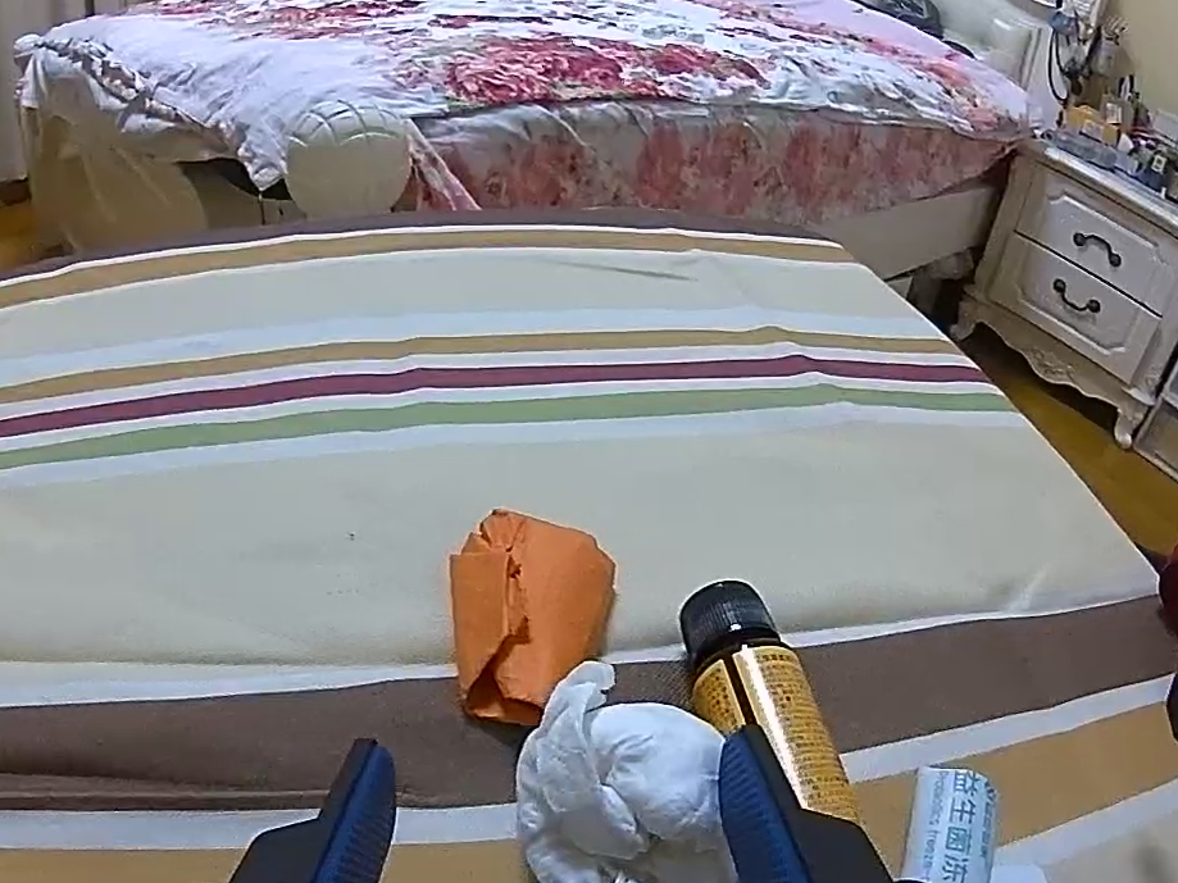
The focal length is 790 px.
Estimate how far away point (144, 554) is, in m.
0.182
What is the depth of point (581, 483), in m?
0.212
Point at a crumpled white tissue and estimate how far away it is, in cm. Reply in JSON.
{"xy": [623, 829], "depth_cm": 11.2}
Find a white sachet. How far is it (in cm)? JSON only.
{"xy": [950, 829], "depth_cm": 13.2}
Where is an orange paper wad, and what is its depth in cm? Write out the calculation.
Location: (527, 605)
Edge pixels: (451, 603), (600, 644)
Span in the image = sqrt((600 - 451)^2 + (644 - 603)^2) = 155 px
Physical span: about 3.3 cm
Depth = focal length * physical span / span in the image = 790 * 3.3 / 155 = 16.8 cm
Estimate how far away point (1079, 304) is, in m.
1.407
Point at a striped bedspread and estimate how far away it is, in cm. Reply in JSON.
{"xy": [162, 496], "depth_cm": 19.7}
